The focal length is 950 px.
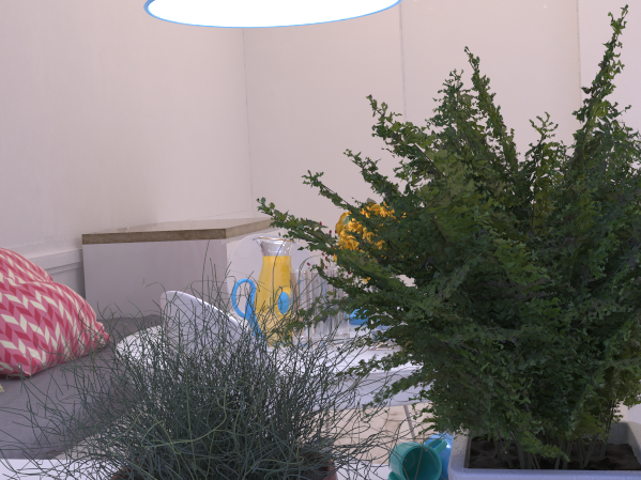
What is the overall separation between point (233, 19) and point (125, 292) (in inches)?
80.2

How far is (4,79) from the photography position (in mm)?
3605

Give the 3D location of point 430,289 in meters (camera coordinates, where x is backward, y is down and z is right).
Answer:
(-0.70, 0.04, 0.08)

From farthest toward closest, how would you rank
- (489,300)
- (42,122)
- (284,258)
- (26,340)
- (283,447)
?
1. (42,122)
2. (26,340)
3. (284,258)
4. (283,447)
5. (489,300)

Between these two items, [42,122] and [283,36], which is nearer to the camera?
[42,122]

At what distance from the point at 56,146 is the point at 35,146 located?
7.1 inches

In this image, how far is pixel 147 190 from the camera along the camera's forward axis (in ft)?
16.4

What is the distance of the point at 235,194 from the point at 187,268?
265cm

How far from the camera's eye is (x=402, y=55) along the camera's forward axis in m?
6.91

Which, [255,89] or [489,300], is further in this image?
[255,89]

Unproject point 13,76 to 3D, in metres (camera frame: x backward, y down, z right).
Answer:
(-3.67, -0.64, -1.20)

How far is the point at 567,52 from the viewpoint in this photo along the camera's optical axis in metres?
6.68

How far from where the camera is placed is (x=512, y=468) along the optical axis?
788 millimetres

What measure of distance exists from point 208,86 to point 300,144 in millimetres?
1071

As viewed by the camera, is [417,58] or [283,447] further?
[417,58]

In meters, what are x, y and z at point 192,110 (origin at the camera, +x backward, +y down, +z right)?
(-5.77, -0.79, -0.78)

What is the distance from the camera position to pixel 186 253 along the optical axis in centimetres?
403

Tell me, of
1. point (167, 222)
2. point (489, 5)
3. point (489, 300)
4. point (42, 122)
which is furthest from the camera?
point (489, 5)

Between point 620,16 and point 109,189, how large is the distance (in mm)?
3834

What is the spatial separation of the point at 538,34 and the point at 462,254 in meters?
6.32

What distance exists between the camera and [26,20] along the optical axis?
3.78 metres

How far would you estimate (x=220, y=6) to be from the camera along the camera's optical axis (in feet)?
7.53

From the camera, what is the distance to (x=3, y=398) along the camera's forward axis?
2.54 metres
